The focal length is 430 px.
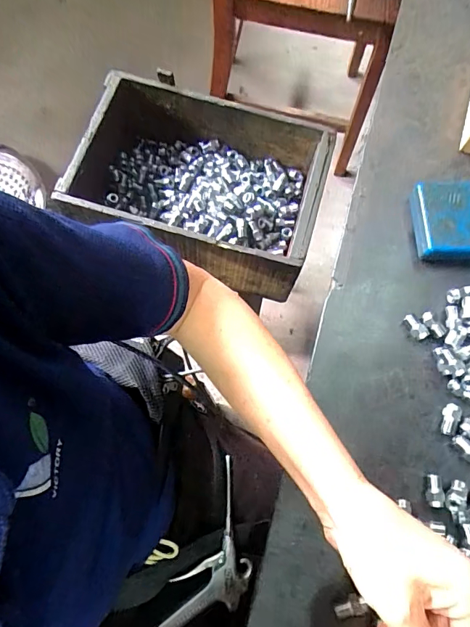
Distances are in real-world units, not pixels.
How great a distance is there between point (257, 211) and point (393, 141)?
0.20 meters

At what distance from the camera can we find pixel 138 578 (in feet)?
1.55

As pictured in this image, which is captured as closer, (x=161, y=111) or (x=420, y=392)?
(x=420, y=392)

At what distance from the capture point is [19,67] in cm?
131.1

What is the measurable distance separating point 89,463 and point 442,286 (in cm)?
41.2

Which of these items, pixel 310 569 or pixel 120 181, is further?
pixel 120 181

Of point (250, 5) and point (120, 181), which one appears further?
point (250, 5)

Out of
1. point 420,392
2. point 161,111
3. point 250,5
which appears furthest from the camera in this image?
point 250,5

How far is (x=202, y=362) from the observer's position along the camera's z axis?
352mm

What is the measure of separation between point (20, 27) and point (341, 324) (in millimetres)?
1439

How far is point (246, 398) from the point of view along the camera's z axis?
32.5cm

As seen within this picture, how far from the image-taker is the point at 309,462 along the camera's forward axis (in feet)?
0.96

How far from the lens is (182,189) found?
2.250ft

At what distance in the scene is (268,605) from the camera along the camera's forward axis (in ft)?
1.30

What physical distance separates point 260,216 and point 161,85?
251 mm

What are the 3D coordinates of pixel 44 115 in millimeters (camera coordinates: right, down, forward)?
(-565, -589, 1271)

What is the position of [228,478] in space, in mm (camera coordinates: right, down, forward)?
(-8, 212, 549)

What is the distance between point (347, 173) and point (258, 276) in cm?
76.0

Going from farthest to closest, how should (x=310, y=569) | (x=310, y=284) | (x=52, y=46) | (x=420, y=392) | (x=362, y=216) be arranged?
(x=52, y=46)
(x=310, y=284)
(x=362, y=216)
(x=420, y=392)
(x=310, y=569)

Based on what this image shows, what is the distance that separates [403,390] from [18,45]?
150.9 centimetres

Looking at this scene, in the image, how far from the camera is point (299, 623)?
1.294 feet

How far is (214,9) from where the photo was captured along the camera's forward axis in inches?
38.04

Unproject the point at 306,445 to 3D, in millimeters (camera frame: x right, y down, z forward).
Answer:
(50, 92, 299)
